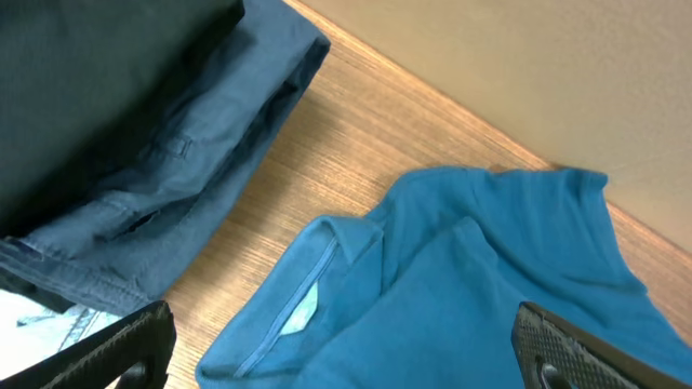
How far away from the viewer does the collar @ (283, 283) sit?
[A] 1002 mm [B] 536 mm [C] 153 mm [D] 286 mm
D
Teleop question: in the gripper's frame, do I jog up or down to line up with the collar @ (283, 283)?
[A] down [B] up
A
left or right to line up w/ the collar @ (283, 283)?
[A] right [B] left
B
